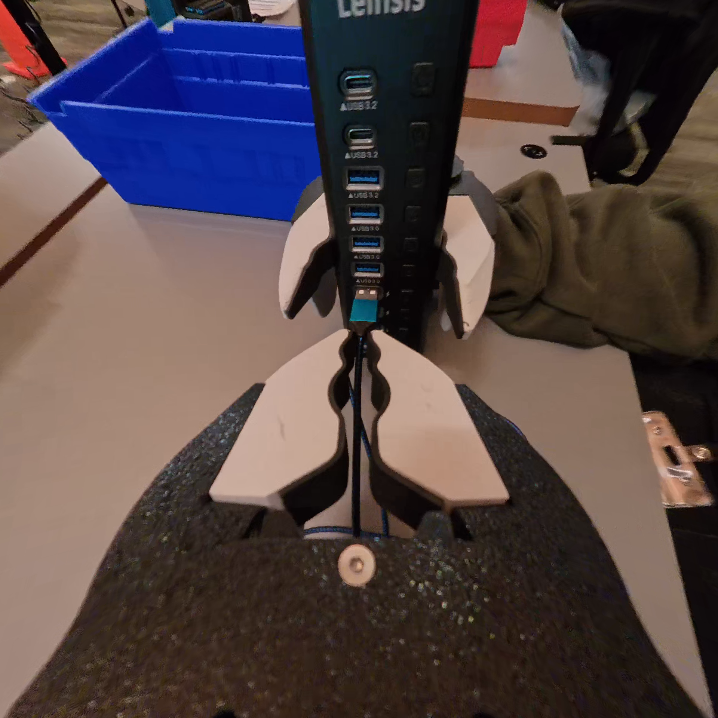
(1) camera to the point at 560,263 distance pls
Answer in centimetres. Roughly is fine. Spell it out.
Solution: twenty-two centimetres
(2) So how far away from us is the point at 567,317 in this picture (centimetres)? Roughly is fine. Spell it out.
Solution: twenty-four centimetres
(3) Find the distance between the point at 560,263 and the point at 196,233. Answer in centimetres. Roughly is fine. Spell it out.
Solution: thirty-five centimetres
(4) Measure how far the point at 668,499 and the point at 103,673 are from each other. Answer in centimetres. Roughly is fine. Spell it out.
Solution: thirty-four centimetres
